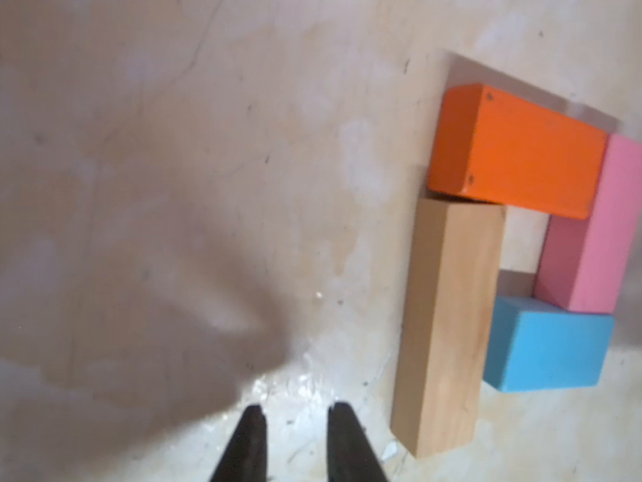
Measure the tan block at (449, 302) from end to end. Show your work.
Real span ≈ 7.5 cm
Opposite edges: (428, 456), (463, 201)
Span in the image = √((463 − 428)² + (456 − 201)²) = 257 px
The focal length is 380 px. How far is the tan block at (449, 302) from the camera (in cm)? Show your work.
Depth = focal length × real span ÷ span in the image = 380 × 7.5 ÷ 257 = 11.1 cm
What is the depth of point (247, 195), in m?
0.10
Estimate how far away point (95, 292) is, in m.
0.09
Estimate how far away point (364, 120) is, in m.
0.11
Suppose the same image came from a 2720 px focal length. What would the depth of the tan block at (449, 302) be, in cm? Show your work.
Depth = focal length × real span ÷ span in the image = 2720 × 7.5 ÷ 257 = 79.4 cm
